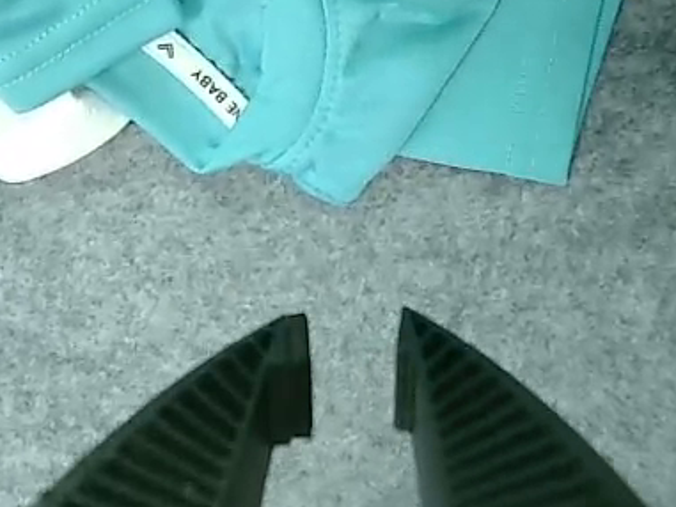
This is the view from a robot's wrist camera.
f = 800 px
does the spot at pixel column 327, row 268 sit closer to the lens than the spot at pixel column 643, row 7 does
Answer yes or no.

no

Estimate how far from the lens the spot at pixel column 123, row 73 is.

about 230 millimeters

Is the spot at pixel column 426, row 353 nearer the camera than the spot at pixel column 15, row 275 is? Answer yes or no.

yes

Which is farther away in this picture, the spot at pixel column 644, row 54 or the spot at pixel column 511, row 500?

the spot at pixel column 644, row 54

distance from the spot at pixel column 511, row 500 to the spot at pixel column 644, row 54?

about 161 millimeters

